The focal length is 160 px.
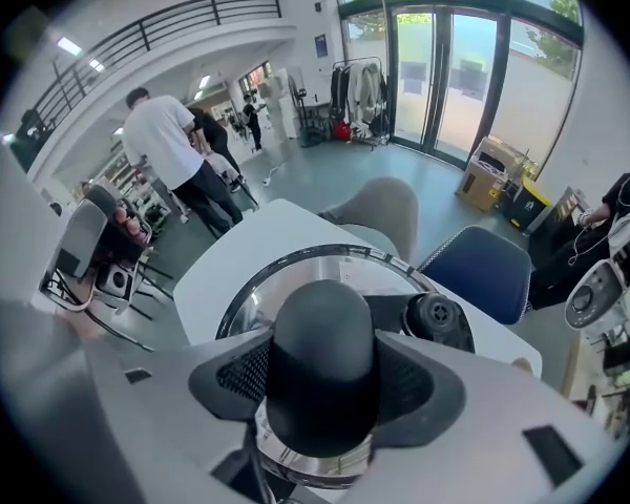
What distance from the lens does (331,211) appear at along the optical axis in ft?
2.831

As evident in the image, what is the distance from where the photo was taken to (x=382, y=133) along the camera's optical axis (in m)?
2.821

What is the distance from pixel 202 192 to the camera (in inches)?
54.41

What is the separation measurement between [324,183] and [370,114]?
2017mm

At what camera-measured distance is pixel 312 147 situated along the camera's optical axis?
340.7 centimetres

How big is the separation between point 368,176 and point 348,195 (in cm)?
60.4

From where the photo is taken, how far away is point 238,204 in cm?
239.1

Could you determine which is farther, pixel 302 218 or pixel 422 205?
pixel 422 205

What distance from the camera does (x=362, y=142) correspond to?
3.138 metres

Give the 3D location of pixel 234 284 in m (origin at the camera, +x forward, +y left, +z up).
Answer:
(0.561, 0.302, -0.119)

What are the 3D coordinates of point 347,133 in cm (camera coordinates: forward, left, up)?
(326.3, -73.6, 283.0)

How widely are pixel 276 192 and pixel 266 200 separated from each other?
21.7 centimetres

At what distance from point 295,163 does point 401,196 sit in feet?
9.511

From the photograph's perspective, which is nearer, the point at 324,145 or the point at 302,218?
the point at 302,218

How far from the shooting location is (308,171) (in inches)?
105.92

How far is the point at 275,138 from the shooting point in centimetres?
438.1

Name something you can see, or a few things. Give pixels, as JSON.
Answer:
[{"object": "black steam vent", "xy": [437, 315]}, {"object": "black lid knob", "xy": [323, 350]}]

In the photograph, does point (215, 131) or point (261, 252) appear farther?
point (215, 131)
